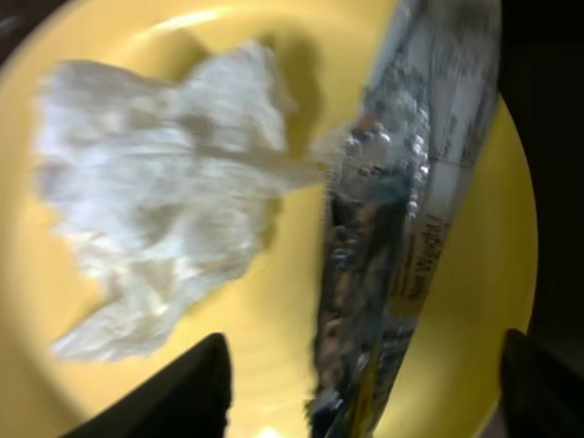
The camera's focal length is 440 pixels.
Laterally, the plate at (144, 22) lies away from the gripper tips by 7cm left.
To be level with the plate, the gripper must still advance 8cm.
